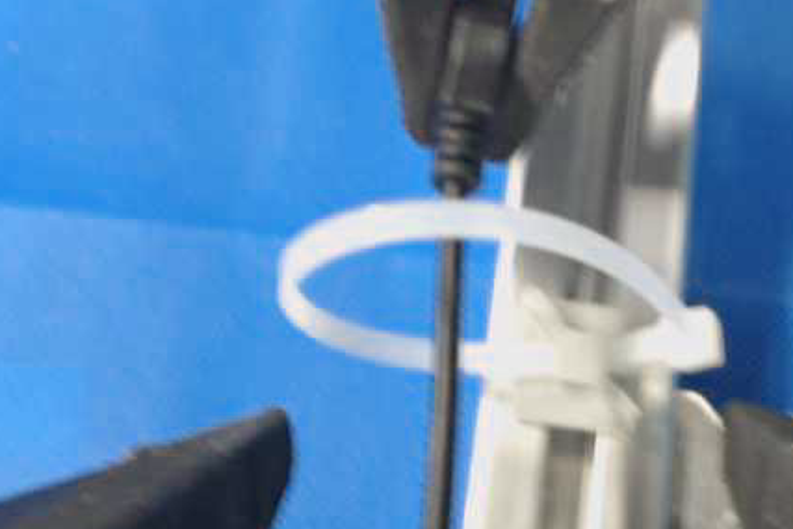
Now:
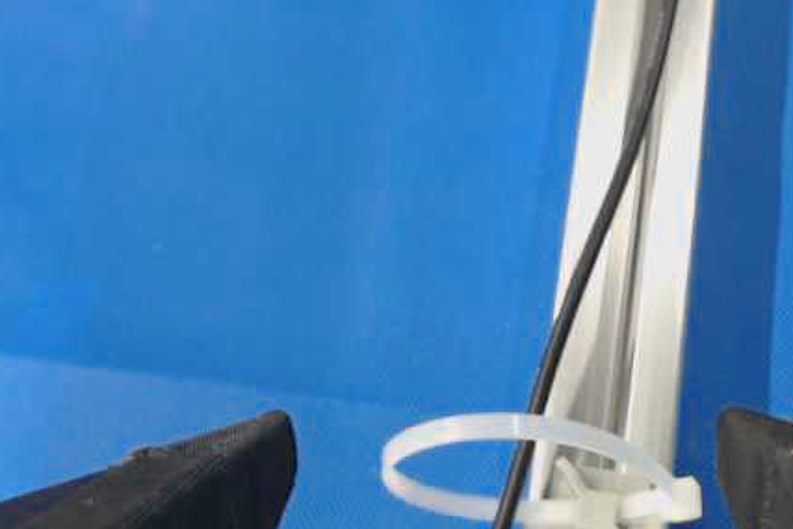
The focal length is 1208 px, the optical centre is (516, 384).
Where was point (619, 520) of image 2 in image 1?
[610, 368]
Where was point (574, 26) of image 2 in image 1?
out of view
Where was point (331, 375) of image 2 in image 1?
[238, 200]
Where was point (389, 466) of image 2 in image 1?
[289, 287]
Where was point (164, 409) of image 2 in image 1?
[24, 244]
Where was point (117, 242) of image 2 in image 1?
out of view
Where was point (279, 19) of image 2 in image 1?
out of view
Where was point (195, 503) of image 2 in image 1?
on the gripper
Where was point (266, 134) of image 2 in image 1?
out of view
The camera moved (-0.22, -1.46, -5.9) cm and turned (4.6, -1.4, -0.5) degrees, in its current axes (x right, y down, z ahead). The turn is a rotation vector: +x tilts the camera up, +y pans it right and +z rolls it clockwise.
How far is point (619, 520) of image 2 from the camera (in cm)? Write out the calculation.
Match in image 1: (610, 368)
Lens distortion: small
Without the rotation = (610, 368) rotated by (-4.6, 1.4, 0.5) degrees = (640, 466)
Disparity in y = 466 − 520 = -54 px
Pixels from centre = 466 − 384 = 82 px
Depth = (focal length × move down − pixels from centre × move ahead) ÷ disparity = (1208 × (-1.46) − 82 × (-5.9)) ÷ (-54) = (-1763.68 − (-483.8)) ÷ (-54) = -1279.88 ÷ (-54) = 23.7 cm
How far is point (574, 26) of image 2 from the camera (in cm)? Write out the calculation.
Match in image 1: out of view, so can't triangulate
Depth by eye ≈ 32.6 cm
